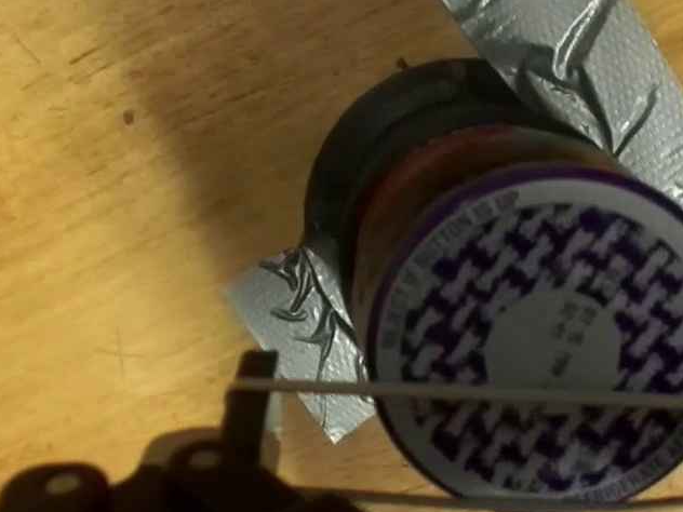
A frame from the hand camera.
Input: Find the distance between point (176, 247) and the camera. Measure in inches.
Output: 11.0 inches.
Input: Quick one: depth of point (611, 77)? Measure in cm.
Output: 26.2 centimeters.
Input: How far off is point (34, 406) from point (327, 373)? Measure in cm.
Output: 11.1 centimeters.
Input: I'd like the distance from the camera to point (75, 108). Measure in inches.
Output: 10.6 inches.
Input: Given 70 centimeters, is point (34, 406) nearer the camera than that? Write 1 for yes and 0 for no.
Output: 1
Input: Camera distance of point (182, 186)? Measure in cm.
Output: 27.5 centimeters.
